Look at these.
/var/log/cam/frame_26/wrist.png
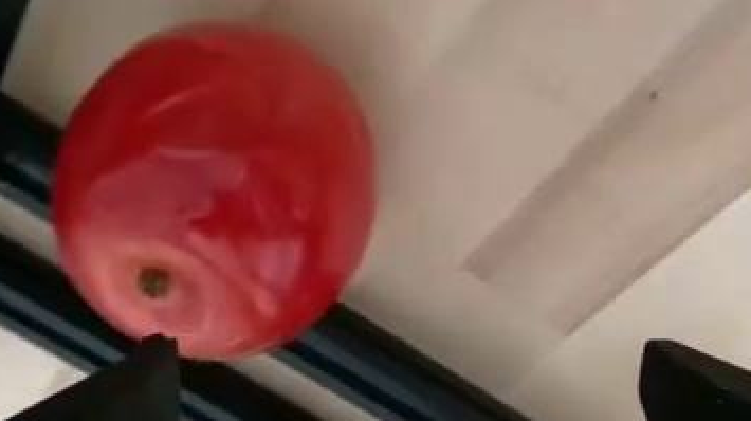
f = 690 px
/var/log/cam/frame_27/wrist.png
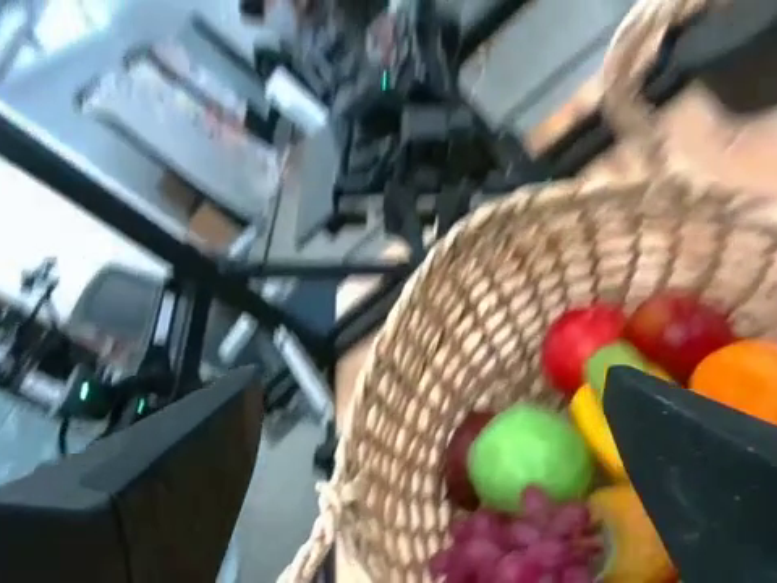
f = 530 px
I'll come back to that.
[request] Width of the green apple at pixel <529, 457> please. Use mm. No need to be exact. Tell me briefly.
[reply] About 57 mm.
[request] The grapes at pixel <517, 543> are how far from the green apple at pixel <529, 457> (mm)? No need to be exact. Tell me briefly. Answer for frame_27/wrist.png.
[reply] ~57 mm
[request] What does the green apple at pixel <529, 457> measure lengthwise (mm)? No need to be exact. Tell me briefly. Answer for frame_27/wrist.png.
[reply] close to 81 mm
